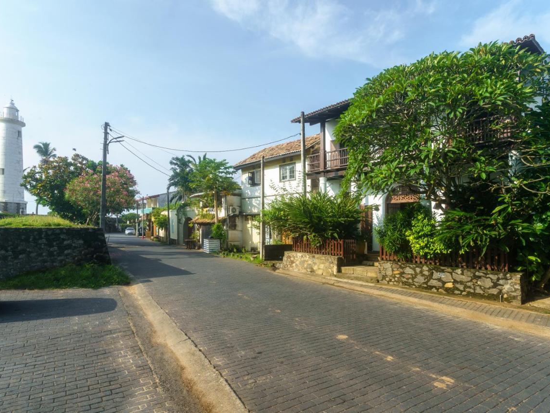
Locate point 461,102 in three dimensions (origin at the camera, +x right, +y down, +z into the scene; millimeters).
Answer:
(4273, -2373, 7747)

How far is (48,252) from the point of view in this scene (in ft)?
38.9

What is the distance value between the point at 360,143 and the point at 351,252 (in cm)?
440

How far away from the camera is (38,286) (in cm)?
992

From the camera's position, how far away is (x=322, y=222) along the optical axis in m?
12.6

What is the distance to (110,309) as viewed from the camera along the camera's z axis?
7637 mm

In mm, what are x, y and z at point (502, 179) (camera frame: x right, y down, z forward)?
(5585, -664, 8291)

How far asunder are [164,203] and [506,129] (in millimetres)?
46349

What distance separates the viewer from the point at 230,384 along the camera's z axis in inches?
159

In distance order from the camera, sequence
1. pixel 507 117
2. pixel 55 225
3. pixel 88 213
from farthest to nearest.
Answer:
1. pixel 88 213
2. pixel 55 225
3. pixel 507 117

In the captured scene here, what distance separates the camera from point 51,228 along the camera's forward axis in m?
12.0

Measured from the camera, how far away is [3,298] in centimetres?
865

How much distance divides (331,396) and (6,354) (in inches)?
184

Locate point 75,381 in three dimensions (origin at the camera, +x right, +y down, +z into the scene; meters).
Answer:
(-2.43, 2.13, 4.14)

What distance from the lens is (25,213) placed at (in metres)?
36.3

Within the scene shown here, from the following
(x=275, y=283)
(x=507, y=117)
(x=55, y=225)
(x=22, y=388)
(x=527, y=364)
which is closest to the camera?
(x=22, y=388)

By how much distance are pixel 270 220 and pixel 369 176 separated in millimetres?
6431

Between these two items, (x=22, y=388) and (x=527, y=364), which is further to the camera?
(x=527, y=364)

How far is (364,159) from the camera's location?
377 inches

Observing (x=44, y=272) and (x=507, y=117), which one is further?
(x=44, y=272)

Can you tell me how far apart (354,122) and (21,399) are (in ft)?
28.2

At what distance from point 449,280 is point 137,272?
35.0ft

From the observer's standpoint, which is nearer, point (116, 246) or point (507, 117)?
point (507, 117)
